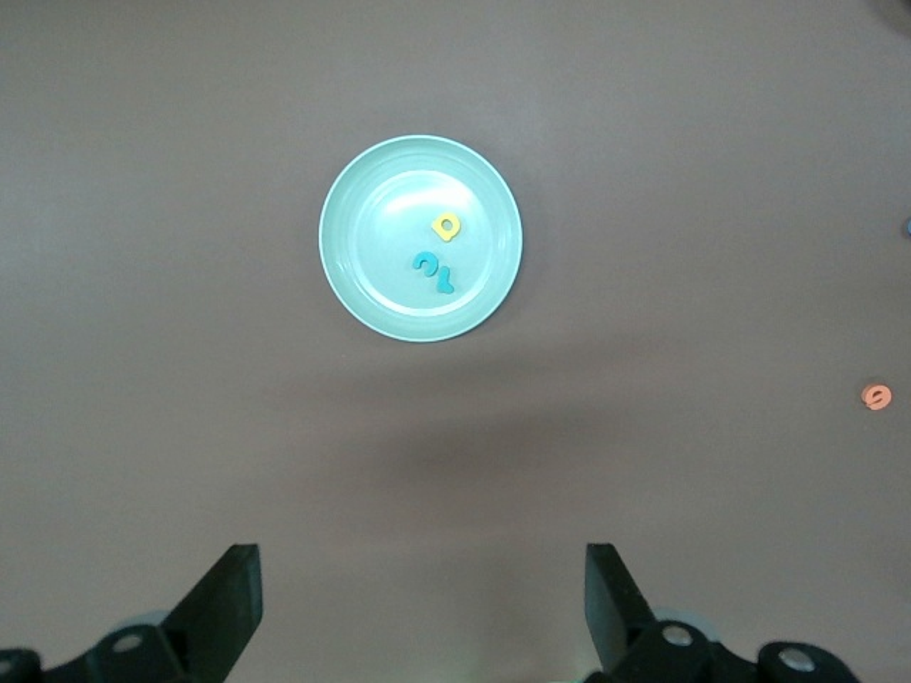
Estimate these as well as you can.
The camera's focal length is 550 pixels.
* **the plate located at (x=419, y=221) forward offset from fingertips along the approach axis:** 40.1 cm
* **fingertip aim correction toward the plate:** 3.1 cm to the left; 15.4 cm up
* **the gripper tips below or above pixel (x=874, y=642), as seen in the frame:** above
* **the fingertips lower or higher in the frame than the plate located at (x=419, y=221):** lower
